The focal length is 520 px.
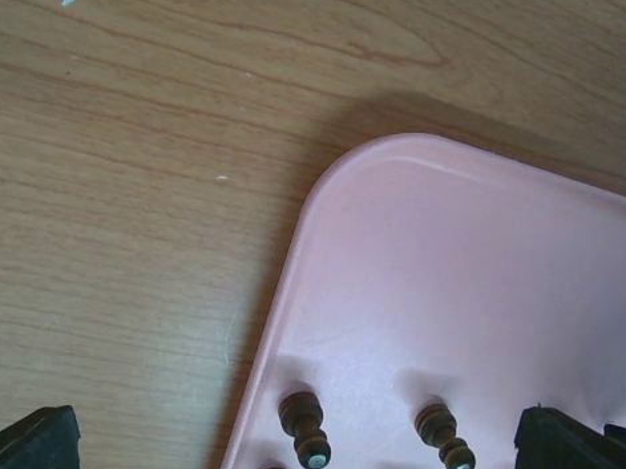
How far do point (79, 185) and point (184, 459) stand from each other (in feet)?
0.353

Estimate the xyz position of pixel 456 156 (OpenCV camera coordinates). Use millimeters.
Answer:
(44, -24, 163)

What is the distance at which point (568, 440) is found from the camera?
0.079 metres

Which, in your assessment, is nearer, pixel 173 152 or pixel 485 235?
pixel 173 152

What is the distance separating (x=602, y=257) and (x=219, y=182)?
5.77 inches

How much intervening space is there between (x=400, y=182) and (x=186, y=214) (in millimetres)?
69

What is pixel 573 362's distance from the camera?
8.45 inches

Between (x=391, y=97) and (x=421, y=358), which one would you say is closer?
(x=391, y=97)

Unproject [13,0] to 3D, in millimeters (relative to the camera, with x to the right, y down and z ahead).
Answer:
(-77, -61, 132)

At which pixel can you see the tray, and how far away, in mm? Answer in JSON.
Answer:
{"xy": [513, 303], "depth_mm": 198}

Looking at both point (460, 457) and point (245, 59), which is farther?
point (460, 457)

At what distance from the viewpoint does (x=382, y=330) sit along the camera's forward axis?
0.188m

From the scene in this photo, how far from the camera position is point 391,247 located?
178mm

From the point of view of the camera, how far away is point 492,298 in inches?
7.66

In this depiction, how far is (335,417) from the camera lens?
19.6 centimetres

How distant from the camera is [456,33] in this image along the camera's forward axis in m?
0.163

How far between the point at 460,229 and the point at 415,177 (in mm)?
26

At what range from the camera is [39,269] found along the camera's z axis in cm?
15.5
